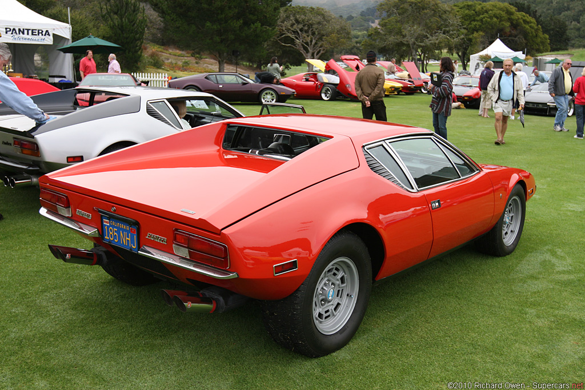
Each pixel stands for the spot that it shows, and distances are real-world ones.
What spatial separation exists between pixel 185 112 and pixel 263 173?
13.6 ft

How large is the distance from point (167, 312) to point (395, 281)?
1773 mm

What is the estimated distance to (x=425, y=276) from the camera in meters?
4.05

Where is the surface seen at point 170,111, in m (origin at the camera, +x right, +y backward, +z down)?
(-1.56, -6.29, -1.07)

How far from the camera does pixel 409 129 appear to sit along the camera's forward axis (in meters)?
3.70

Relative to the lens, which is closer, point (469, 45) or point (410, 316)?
point (410, 316)

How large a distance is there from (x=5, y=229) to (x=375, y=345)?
12.6ft

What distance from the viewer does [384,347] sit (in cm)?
296

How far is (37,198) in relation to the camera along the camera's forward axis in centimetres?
602

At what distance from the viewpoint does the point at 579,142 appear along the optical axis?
11.3 meters

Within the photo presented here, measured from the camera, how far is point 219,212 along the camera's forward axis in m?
2.38

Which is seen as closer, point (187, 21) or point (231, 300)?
point (231, 300)

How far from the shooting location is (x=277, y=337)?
271cm

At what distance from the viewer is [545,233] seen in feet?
16.8

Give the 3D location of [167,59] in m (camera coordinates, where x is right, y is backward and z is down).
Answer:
(-12.47, -49.16, -13.53)

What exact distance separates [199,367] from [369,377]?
93 centimetres

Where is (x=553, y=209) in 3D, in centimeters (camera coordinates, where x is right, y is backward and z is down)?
(315, -595, 18)

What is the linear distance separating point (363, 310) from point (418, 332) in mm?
428

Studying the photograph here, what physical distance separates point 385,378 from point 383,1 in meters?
62.4

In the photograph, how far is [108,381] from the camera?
2545 millimetres

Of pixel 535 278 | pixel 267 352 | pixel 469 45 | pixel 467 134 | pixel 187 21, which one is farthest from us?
pixel 469 45

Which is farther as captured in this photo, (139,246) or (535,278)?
(535,278)

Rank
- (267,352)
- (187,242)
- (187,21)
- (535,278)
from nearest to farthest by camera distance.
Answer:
1. (187,242)
2. (267,352)
3. (535,278)
4. (187,21)
